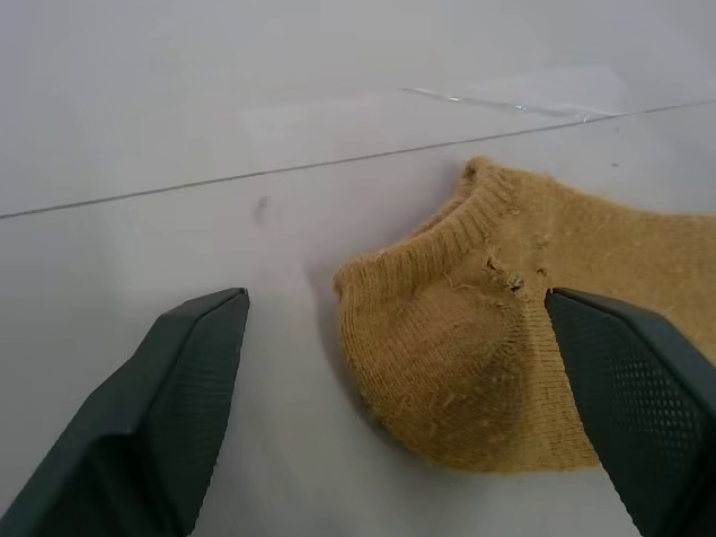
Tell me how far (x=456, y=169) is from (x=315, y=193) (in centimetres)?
5.0

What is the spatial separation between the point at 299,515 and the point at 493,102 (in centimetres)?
15.8

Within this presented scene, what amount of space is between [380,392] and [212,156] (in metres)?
0.08

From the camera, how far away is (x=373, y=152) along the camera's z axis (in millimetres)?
143

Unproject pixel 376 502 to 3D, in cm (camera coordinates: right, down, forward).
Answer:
(0.4, 4.8, 9.1)

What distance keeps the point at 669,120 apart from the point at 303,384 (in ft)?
0.67

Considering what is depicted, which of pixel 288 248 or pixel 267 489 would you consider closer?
pixel 267 489

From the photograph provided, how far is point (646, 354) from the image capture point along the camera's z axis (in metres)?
0.07

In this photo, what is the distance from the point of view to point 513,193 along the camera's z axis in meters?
0.13

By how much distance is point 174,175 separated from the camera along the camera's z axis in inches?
4.79

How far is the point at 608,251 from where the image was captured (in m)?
0.13

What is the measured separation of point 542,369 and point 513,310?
0.59 inches

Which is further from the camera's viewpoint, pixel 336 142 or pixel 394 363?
pixel 336 142

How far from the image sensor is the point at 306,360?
0.10 metres

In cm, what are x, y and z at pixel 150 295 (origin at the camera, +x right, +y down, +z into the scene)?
(-4.8, 0.6, 10.3)

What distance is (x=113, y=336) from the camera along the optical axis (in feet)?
0.32

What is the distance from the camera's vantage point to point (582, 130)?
7.04 inches

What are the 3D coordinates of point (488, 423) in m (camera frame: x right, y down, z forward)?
(0.028, 0.034, 0.095)

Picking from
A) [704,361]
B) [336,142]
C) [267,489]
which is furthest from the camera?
[336,142]

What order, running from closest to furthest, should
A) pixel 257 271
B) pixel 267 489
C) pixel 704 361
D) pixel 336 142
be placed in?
pixel 704 361 → pixel 267 489 → pixel 257 271 → pixel 336 142

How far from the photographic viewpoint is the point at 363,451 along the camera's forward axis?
0.10m

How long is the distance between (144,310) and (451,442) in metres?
0.07
